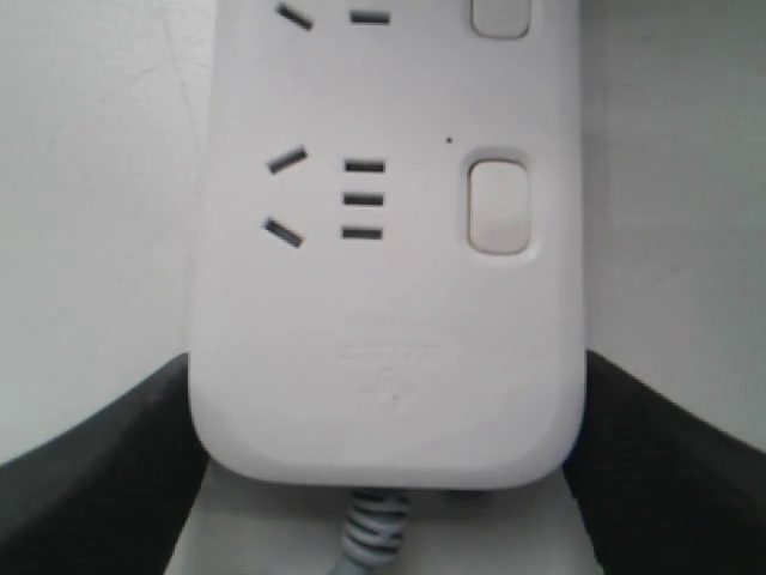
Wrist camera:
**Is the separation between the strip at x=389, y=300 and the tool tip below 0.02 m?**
No.

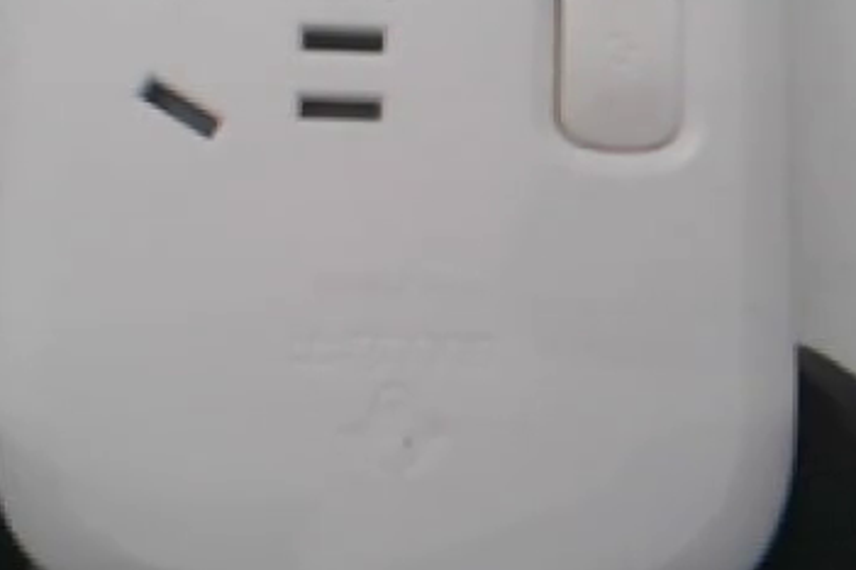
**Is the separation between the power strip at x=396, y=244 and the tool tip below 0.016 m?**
No.

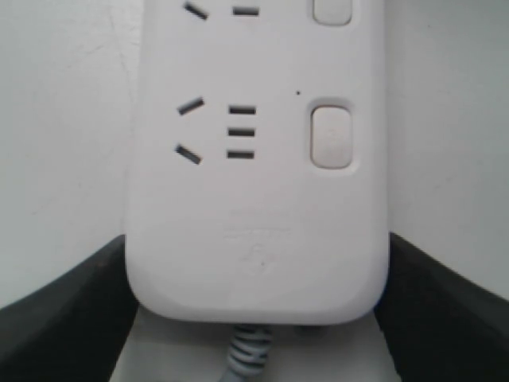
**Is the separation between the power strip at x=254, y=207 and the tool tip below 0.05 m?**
Yes.

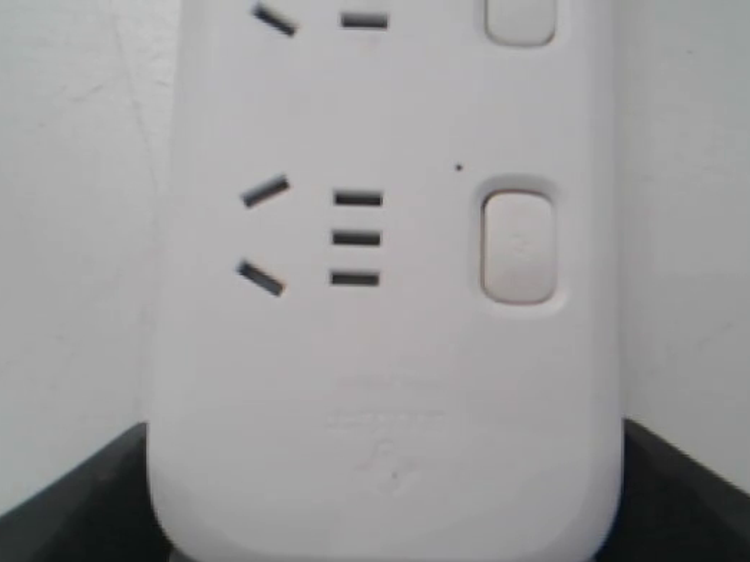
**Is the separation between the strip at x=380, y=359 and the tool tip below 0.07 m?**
Yes.

